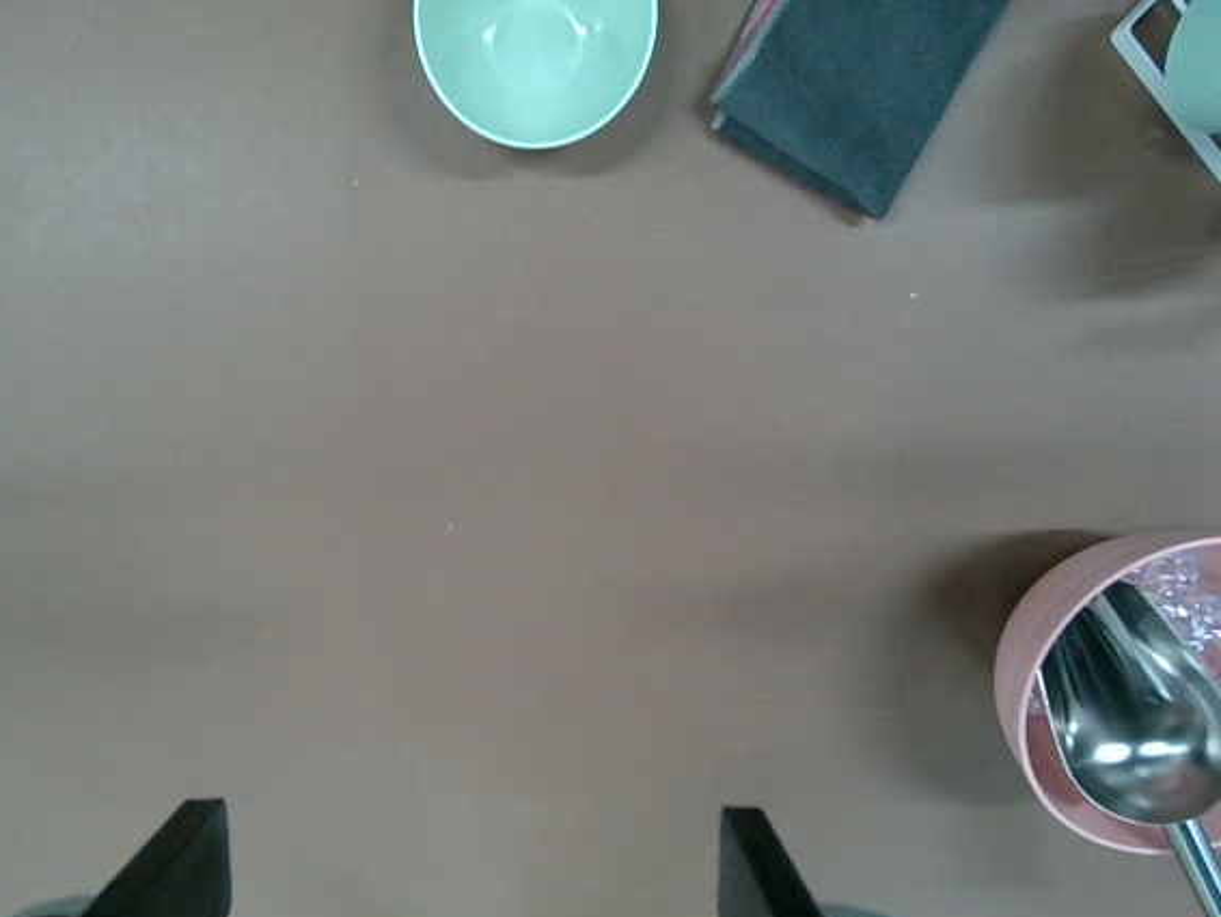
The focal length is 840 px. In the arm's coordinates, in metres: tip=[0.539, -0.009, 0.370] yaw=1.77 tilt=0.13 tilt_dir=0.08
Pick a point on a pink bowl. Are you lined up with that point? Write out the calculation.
Pink bowl: at (1060, 594)
Going straight down, the gripper lands at: (522, 470)
Gap right in the image ≈ 0.302 m
Gap up in the image ≈ -0.059 m
Image right, in the arm's axes = (cos(yaw), sin(yaw)) = (cos(1.77), sin(1.77)) = (-0.198, 0.980)
Image up, in the arm's axes = (-sin(yaw), cos(yaw)) = (-0.980, -0.198)
Move = gap right × image right + gap up × image up = 0.302 × (-0.198, 0.980) + (-0.059) × (-0.980, -0.198) = (-0.002, 0.308) m
Goal = tip + move = (0.539, -0.009) + (-0.002, 0.308) = (0.537, 0.299) m
Distance to move = √((-0.002)² + 0.308²) = 0.308 m
Lined up (within 0.02 m)? 0.308 ≥ 0.02, so no
